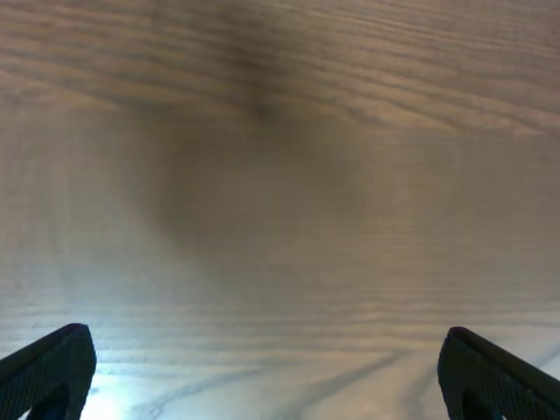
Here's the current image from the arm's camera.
1. What's the depth to the spot at pixel (x=547, y=315) in cm? A rough figure will do.
34
2. Please verify whether the lens is less than 50 centimetres from the spot at pixel (x=68, y=208).
Yes.
3. Depth estimate for the spot at pixel (x=340, y=72), please. [cm] A rough figure will do.
31
4. How much distance separates the camera from the spot at pixel (x=426, y=134) in cm? A rough figure will do.
32
5. Estimate the true distance between the spot at pixel (x=28, y=363) and the spot at pixel (x=531, y=102). [cm] A rough figure will do.
43
